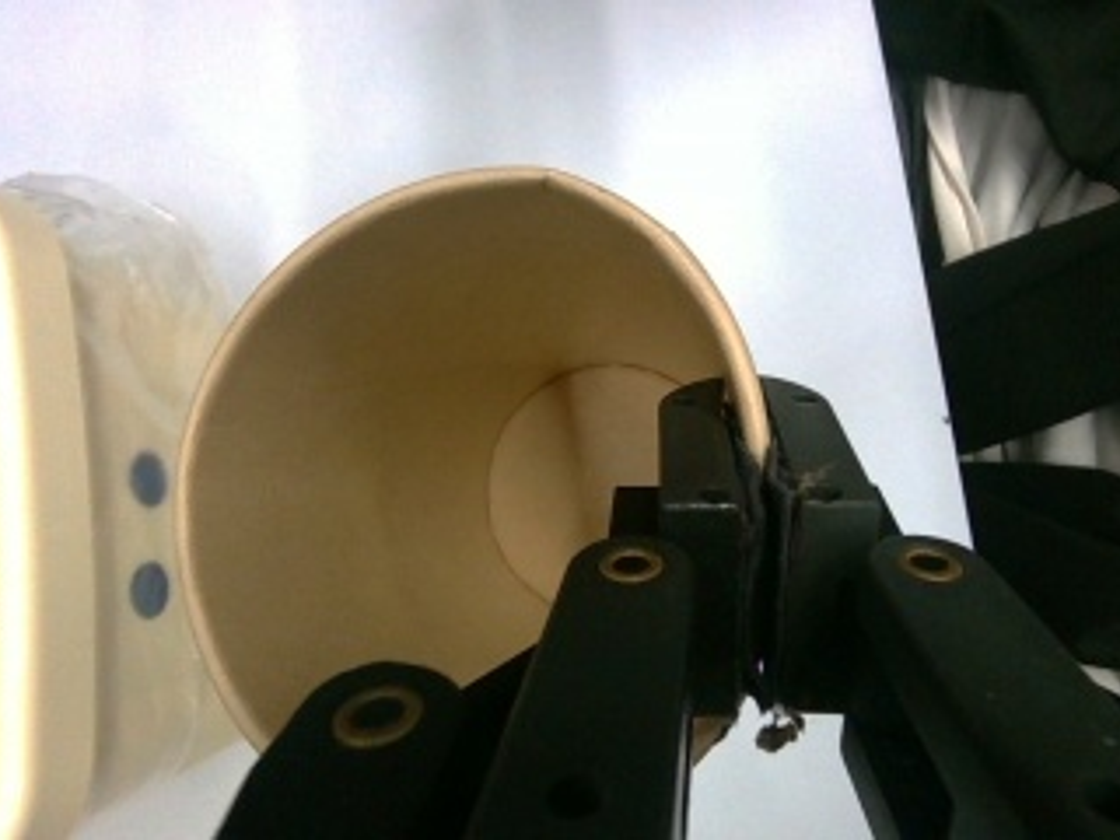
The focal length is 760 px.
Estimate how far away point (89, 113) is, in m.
0.324
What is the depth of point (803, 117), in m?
0.306
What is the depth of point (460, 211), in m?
0.107
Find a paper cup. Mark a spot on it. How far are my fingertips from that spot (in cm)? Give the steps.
Where the fingertips would meet: pixel (732, 434), depth ≈ 11.2 cm
Paper cup: pixel (456, 355), depth ≈ 16.6 cm
Forward = object depth − fingertip depth = 16.6 − 11.2 = 5.4 cm
Right of the fingertips ≈ -5.5 cm
Down from the fingertips ≈ -1.6 cm
Total distance = √(forward² + right² + down²) = √(5.4² + (-5.5)² + (-1.6)²) = 7.9 cm
